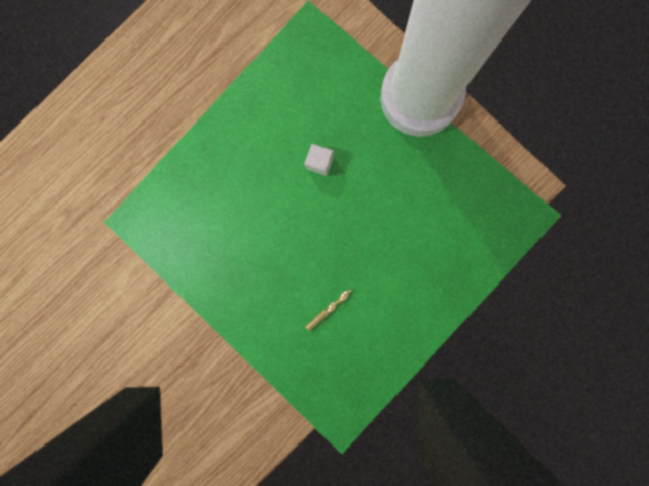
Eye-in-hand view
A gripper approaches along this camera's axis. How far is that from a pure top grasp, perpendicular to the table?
Roughly 4°

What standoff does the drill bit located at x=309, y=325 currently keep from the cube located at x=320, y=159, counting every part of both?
Roughly 13 cm

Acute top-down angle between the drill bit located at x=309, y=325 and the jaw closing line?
Roughly 41°

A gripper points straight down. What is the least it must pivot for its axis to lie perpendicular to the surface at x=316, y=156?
Roughly 0°

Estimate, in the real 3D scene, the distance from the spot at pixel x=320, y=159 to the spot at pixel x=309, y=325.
Roughly 18 cm

